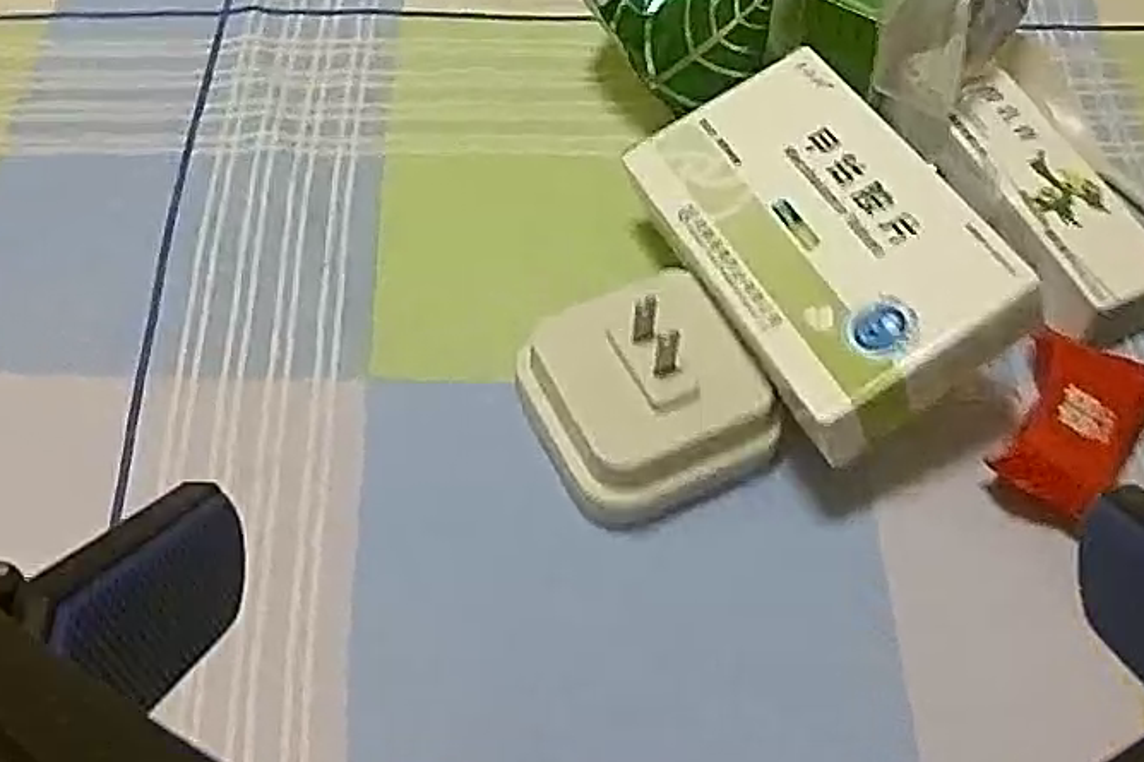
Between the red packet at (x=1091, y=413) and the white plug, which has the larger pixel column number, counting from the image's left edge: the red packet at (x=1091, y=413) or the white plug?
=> the red packet
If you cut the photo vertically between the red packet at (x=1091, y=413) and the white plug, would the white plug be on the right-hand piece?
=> no
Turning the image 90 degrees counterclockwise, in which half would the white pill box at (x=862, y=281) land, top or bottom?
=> top
